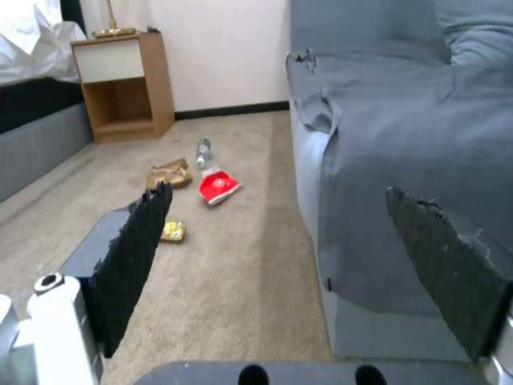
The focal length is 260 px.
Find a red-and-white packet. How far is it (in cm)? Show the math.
Position in the image: (218, 186)
Opposite edges: (201, 196), (229, 174)
Size in the image = √((229 - 201)² + (196 - 174)²) = 36 px
Real size ≈ 13.5 cm
Depth = focal length × real size / size in the image = 260 × 13.5 / 36 = 97.5 cm
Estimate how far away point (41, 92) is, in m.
1.307
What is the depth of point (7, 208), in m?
1.015
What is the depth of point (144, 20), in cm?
167.5
